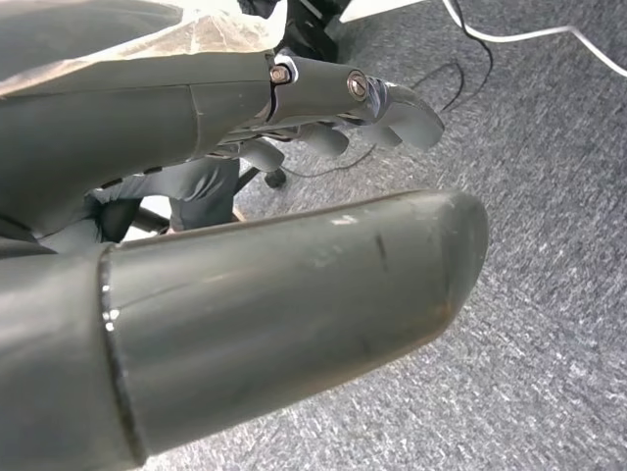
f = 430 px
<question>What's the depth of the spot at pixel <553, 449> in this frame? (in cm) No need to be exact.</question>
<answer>Estimated at 53 centimeters.</answer>
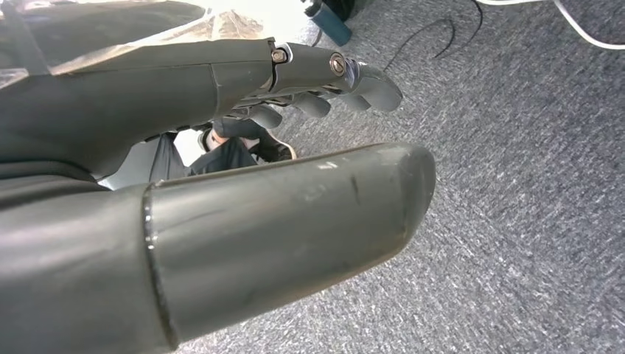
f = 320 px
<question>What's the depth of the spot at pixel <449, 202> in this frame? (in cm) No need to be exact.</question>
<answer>Estimated at 66 centimeters.</answer>
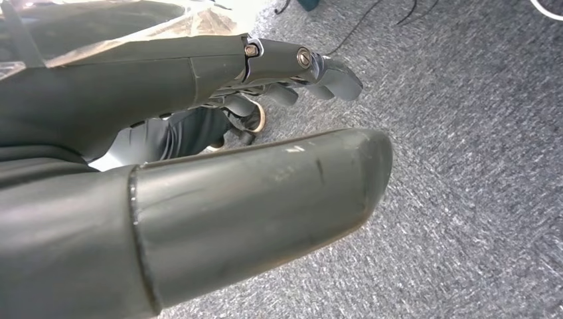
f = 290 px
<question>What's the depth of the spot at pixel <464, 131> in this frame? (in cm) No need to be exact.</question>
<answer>Estimated at 60 centimeters.</answer>
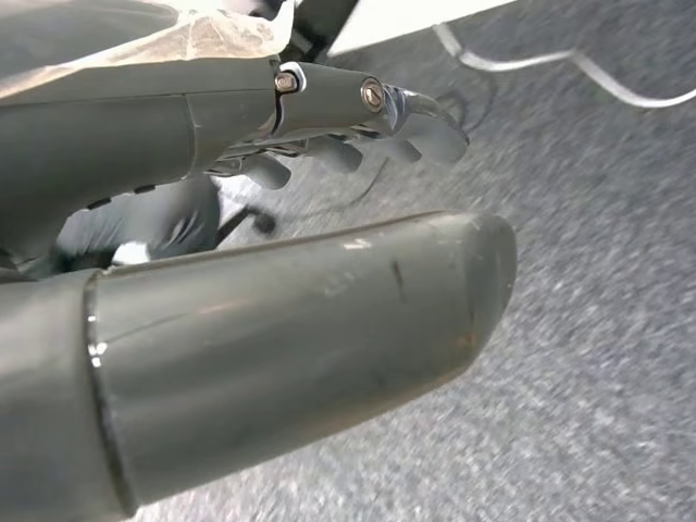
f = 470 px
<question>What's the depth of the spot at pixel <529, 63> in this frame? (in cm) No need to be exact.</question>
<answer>Estimated at 86 centimeters.</answer>
